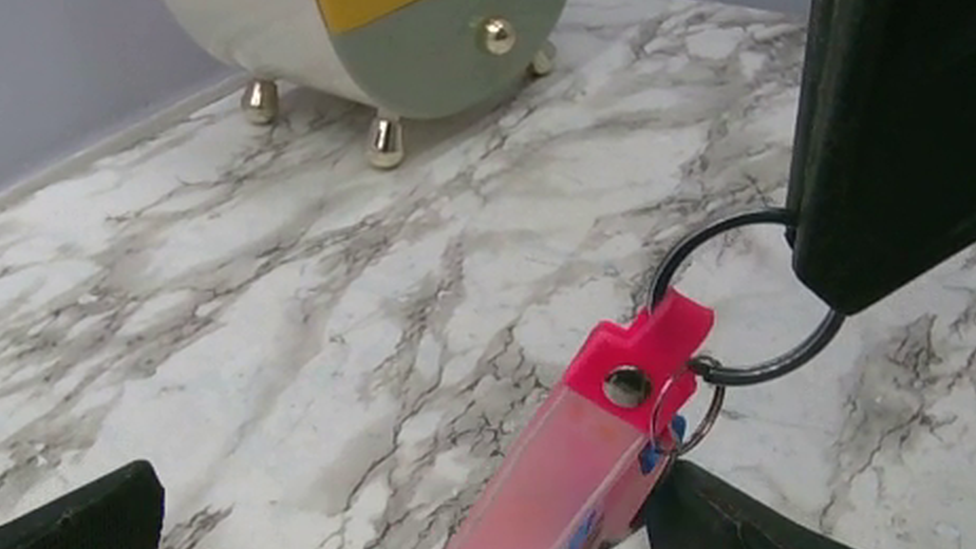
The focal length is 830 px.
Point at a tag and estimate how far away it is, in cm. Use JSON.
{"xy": [569, 469], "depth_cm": 14.1}
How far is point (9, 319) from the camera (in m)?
0.44
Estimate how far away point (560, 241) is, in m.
0.43
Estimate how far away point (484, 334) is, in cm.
38.1
